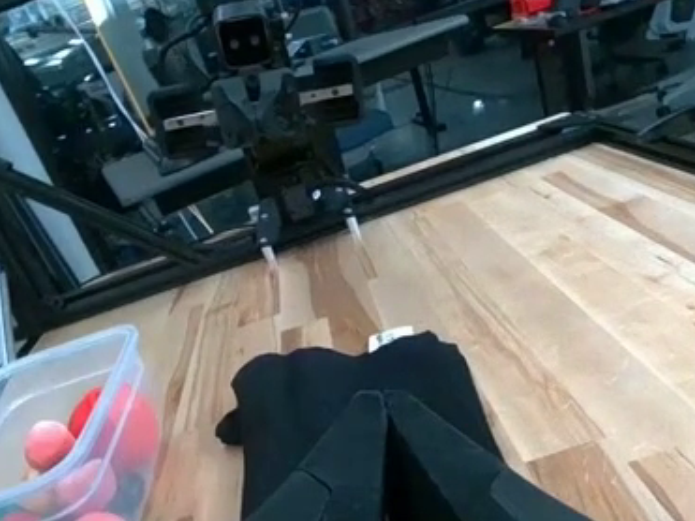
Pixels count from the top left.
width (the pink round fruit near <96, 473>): 3.2 centimeters
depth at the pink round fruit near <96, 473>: 32.5 centimeters
